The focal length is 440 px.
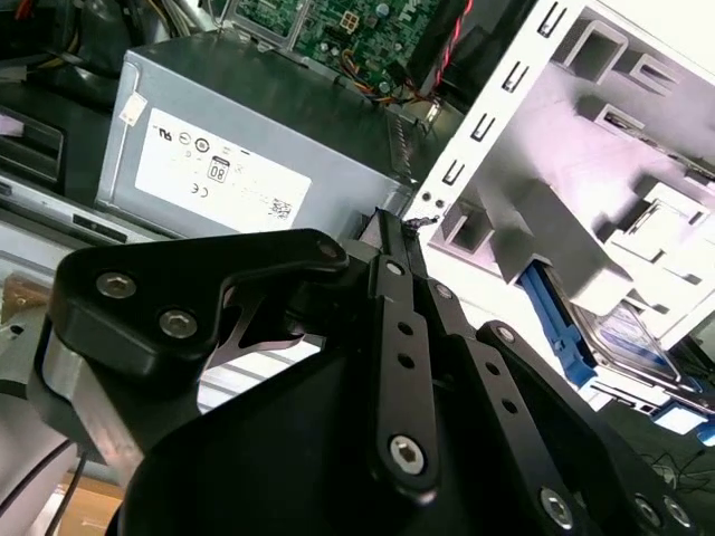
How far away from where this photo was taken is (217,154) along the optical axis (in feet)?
0.675

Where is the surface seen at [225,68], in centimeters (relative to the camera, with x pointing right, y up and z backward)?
(-6.7, 10.1, -22.6)

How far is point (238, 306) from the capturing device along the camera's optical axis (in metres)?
0.097

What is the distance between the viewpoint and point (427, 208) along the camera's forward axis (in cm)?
20.0

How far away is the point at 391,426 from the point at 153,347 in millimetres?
38

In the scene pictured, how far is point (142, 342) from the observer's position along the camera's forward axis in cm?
6.7

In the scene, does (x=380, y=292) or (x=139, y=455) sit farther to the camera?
(x=380, y=292)

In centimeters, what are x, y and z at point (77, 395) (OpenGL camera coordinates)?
(-4.8, -2.3, -7.6)

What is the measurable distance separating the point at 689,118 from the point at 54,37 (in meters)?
0.469

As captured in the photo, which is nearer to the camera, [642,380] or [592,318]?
[642,380]

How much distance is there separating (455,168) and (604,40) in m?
0.184

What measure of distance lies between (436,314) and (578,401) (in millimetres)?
38

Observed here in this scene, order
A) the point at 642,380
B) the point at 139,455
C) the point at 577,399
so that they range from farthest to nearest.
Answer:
the point at 642,380
the point at 577,399
the point at 139,455

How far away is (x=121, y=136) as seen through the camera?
20.2cm

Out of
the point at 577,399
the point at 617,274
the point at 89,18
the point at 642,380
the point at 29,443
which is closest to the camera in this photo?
the point at 577,399

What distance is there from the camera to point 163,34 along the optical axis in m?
0.312

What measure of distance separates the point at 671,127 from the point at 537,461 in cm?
36.7

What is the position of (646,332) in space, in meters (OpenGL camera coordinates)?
(0.228, -0.052, -0.344)

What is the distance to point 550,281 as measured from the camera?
0.342 meters

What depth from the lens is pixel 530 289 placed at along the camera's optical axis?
13.95 inches

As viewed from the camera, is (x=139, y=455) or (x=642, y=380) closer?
(x=139, y=455)

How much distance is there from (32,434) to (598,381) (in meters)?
0.465

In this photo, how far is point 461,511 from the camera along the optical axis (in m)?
0.066
